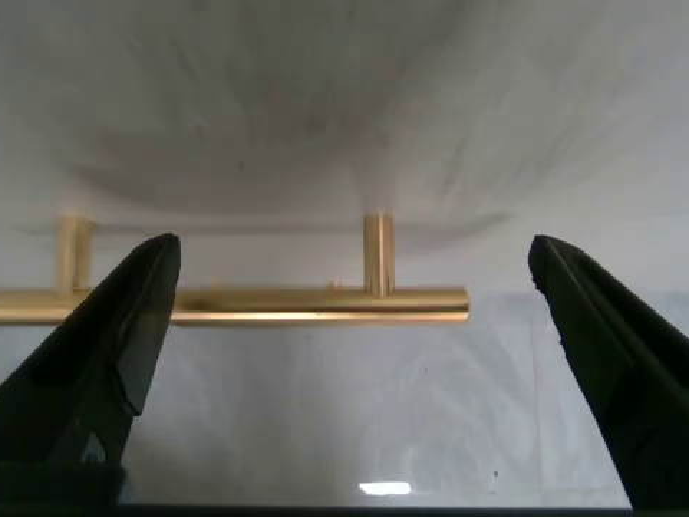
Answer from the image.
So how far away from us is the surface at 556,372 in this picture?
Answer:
Around 0.497 meters.
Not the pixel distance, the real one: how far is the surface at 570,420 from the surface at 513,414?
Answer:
Around 0.061 meters.
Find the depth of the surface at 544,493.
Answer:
Around 0.496 meters.
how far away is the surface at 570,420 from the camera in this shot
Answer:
Around 0.496 meters.
